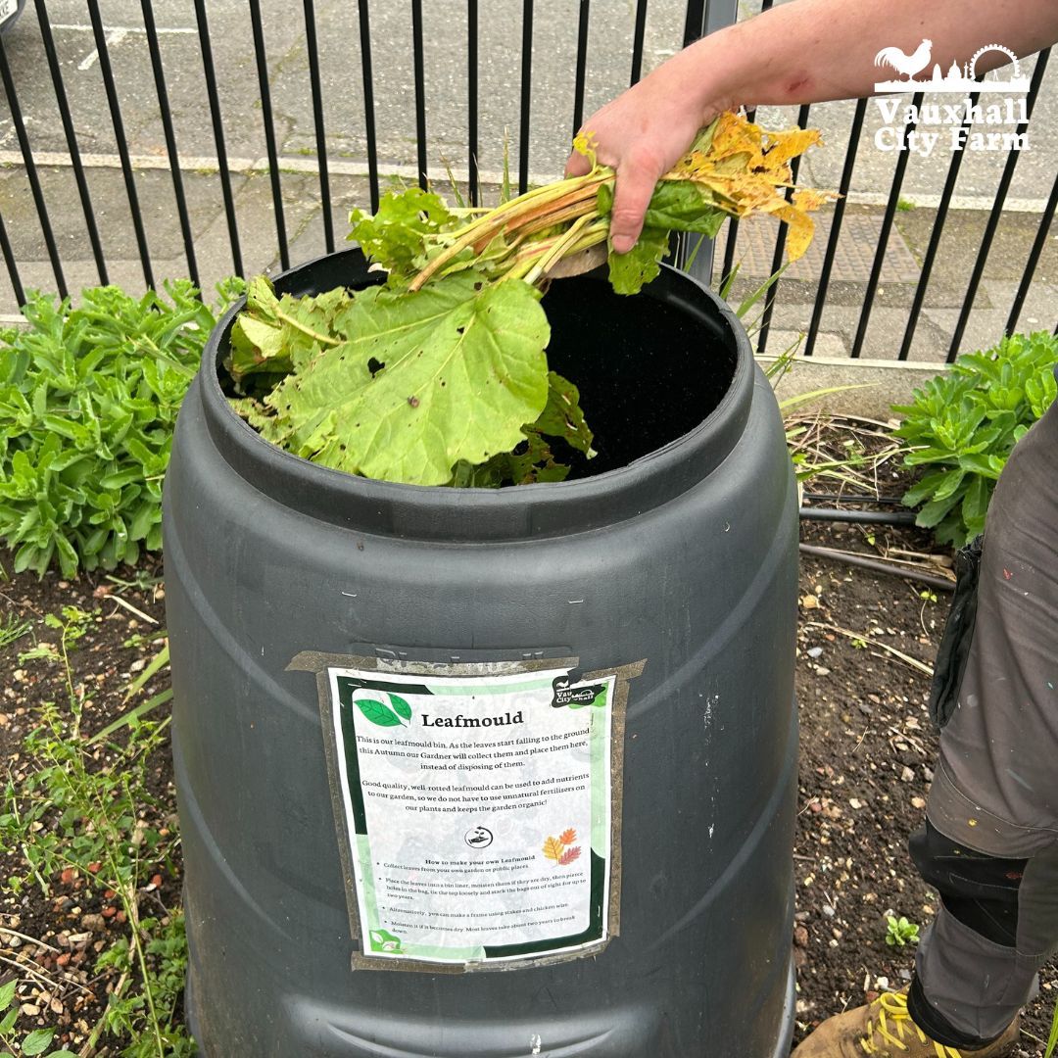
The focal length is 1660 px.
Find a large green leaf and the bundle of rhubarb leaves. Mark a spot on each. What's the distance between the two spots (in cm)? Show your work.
Large green leaf: pixel (419, 382), depth: about 130.7 cm
Bundle of rhubarb leaves: pixel (478, 316), depth: about 131.8 cm
Difference in the image plane: about 7.0 cm
Depth difference = 131.8 - 130.7 = 1.1 cm
Total distance = sqrt(difference in the image plane^2 + depth difference^2) = sqrt(7.0^2 + 1.1^2) = 7.1 cm
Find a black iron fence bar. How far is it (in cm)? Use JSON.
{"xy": [935, 240], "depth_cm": 261.9}
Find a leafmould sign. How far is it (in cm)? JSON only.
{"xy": [475, 807], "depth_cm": 129.4}
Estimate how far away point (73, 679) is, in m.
2.180
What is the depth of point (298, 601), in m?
1.258
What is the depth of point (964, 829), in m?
1.583
